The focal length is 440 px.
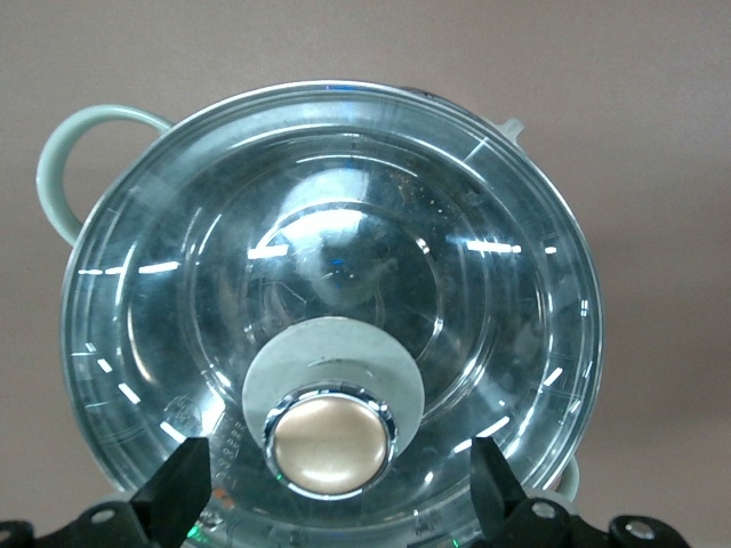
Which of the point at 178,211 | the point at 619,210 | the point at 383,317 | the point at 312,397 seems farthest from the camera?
the point at 619,210

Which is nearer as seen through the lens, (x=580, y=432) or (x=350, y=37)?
(x=580, y=432)

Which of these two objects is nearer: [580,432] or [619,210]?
[580,432]

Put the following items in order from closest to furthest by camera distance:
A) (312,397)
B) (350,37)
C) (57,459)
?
(312,397), (350,37), (57,459)

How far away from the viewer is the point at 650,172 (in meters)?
0.32

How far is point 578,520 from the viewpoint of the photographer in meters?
0.10

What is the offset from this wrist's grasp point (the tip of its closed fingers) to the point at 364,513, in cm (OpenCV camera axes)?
(0.8, 5.6, 5.7)

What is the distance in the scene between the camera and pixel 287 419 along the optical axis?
145 mm

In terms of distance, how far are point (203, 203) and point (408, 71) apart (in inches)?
7.02

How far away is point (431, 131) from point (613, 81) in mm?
205

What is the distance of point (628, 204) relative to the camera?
328 millimetres

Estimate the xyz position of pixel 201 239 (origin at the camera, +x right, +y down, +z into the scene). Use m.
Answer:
(-0.079, -0.019, 0.209)

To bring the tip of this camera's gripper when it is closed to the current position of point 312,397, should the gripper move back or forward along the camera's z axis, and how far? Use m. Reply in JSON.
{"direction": "back", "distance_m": 0.019}

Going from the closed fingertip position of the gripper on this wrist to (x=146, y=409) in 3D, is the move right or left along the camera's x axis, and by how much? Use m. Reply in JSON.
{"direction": "left", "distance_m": 0.099}

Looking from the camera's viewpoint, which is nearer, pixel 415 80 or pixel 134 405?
pixel 134 405

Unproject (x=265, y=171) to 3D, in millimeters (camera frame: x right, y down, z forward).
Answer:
(-47, -49, 200)

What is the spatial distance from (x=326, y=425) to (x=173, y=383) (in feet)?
0.37

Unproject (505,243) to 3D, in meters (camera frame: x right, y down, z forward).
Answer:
(0.063, -0.016, 0.204)

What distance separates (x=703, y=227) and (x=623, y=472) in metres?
0.21

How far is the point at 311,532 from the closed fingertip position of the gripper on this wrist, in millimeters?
87

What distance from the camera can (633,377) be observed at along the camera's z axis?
359mm

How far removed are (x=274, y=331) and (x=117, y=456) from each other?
3.72 inches

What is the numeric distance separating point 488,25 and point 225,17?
0.573 ft

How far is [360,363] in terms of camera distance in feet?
0.54

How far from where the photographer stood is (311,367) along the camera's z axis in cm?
16.2

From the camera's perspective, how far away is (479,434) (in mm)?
222

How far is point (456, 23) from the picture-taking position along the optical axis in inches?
11.63
